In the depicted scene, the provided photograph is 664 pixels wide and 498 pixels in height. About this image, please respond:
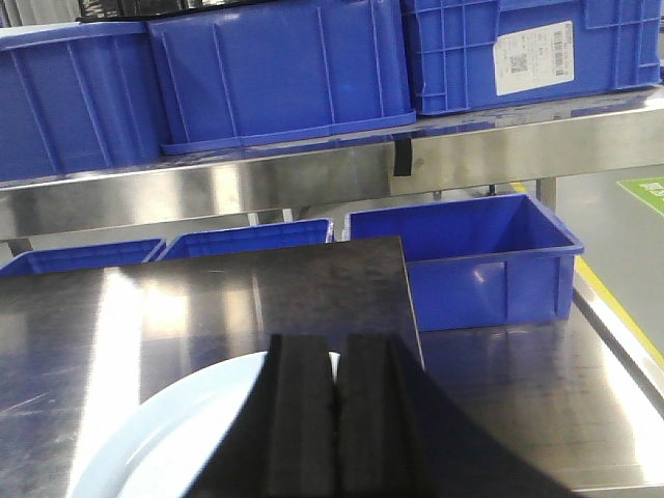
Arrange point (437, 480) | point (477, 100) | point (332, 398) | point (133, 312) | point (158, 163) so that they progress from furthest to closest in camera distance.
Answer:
point (477, 100) → point (158, 163) → point (133, 312) → point (332, 398) → point (437, 480)

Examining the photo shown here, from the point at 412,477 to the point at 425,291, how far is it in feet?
3.415

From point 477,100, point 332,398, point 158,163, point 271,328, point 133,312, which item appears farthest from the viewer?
point 477,100

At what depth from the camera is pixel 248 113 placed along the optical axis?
0.690m

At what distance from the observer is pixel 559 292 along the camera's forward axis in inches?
42.48

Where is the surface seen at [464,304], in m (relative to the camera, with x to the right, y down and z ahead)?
(0.275, 0.153, 1.104)

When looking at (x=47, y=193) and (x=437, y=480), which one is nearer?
(x=437, y=480)

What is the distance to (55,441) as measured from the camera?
0.320 metres

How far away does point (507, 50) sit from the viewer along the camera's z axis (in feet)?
2.167

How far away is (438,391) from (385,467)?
2.0cm

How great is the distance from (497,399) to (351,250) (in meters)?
0.532

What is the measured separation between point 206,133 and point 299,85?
0.140 meters

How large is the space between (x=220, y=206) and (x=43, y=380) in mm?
226

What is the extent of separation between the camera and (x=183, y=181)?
0.529 meters

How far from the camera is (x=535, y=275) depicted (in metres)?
1.067

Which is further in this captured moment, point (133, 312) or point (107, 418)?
point (133, 312)

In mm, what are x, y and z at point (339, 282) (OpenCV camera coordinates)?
(5, 46, 476)

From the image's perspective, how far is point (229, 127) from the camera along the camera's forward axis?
27.35 inches

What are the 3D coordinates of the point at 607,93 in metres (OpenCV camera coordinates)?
(0.349, -0.177, 0.675)

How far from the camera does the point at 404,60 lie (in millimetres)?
678

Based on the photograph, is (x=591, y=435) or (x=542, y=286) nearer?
(x=591, y=435)

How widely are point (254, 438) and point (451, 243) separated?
1167 millimetres

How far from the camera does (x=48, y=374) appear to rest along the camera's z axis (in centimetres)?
39.3
